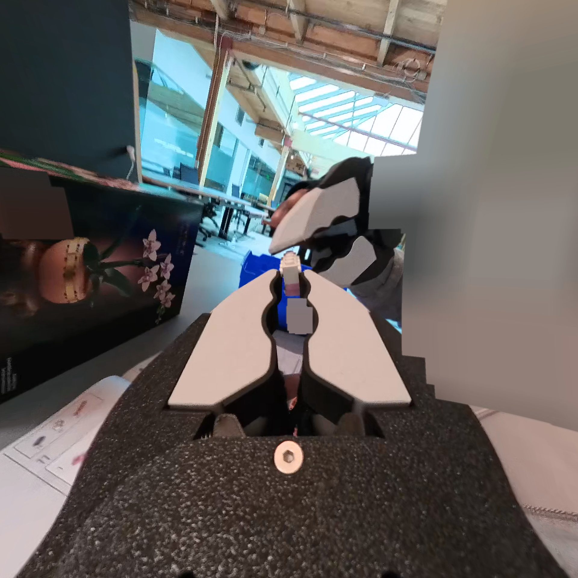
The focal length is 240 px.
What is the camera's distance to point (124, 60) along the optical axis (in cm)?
34.3

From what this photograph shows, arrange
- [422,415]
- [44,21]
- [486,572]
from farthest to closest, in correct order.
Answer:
[44,21]
[422,415]
[486,572]

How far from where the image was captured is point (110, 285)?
25.6 centimetres

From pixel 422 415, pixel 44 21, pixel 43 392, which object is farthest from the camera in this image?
pixel 44 21

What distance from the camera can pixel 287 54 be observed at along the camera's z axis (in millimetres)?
3717

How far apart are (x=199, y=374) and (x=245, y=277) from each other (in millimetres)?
374

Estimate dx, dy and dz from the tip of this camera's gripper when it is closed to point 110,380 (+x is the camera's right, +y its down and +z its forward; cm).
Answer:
(-18.0, 10.1, 10.0)

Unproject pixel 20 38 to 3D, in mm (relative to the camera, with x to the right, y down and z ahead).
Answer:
(-261, -243, 236)

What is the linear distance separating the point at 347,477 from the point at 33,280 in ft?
0.843

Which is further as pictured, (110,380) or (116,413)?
(110,380)

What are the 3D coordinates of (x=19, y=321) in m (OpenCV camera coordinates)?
(-0.212, 0.026, 0.191)

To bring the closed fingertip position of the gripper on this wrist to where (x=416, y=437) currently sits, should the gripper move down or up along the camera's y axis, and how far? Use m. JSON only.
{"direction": "down", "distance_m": 0.043}

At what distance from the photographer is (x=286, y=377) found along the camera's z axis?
0.352 metres

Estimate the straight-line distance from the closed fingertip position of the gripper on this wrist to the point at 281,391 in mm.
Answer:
229

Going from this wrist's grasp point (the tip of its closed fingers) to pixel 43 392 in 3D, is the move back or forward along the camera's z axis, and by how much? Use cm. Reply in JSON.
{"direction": "forward", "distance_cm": 8.0}

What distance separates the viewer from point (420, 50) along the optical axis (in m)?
3.122

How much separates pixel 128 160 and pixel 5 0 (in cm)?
16.5

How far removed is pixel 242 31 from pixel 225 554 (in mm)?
5243

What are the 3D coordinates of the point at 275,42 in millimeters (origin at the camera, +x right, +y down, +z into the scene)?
(-190, -3575, 3518)

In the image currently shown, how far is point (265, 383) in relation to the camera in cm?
7.0

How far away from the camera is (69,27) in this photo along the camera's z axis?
274 mm

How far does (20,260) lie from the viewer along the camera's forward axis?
177mm

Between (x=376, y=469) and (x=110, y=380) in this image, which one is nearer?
(x=376, y=469)

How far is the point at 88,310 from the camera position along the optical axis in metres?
0.244

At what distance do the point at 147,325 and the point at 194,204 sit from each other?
0.601 ft

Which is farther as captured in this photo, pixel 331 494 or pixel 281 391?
pixel 281 391

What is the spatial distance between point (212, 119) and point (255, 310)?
4930mm
